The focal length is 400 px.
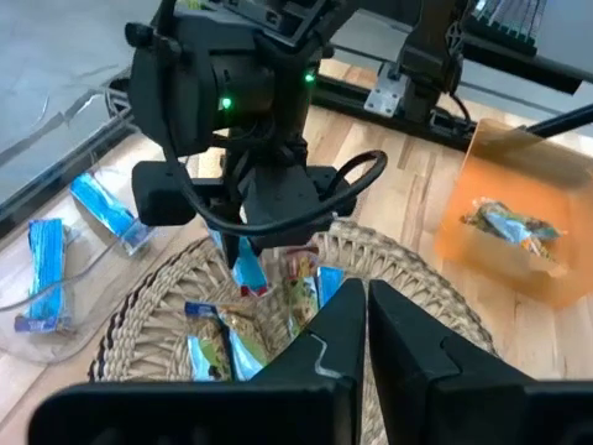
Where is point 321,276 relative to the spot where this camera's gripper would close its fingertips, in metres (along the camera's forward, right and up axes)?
(0.293, 0.007, -0.034)

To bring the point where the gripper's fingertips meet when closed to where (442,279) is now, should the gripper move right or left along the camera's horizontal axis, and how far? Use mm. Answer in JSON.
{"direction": "right", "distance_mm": 147}

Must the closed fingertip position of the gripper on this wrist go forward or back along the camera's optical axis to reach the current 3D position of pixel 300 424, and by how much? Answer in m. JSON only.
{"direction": "back", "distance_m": 0.073}

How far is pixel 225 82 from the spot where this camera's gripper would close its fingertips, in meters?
0.16

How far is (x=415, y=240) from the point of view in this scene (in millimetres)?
482

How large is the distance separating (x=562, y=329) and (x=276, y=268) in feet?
1.06

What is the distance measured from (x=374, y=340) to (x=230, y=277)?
1.116 feet

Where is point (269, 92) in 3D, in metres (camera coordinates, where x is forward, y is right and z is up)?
(0.254, -0.016, 0.082)

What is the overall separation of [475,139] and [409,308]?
58.9 centimetres

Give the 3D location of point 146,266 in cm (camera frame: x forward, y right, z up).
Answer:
(42.2, -15.2, -4.5)

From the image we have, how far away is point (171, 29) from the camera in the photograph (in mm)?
215

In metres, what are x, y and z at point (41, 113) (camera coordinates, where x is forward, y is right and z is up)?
(2.015, -1.218, 0.524)

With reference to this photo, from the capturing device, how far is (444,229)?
465 mm

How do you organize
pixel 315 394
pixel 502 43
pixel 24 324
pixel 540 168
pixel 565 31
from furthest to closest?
pixel 565 31, pixel 502 43, pixel 540 168, pixel 24 324, pixel 315 394

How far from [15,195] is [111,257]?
0.14 meters

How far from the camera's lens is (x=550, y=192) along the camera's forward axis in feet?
1.88

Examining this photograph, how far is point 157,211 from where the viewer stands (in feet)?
0.97

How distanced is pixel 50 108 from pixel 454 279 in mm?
2198

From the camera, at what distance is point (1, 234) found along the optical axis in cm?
43.0

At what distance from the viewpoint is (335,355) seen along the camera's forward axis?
64 mm

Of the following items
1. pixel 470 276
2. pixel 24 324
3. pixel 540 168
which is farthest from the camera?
pixel 540 168

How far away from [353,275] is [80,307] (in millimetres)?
267

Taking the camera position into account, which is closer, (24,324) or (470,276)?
(24,324)

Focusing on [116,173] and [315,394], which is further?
[116,173]

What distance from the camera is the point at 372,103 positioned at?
0.65 m

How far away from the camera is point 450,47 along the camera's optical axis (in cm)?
54.0

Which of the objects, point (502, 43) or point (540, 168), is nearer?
point (540, 168)
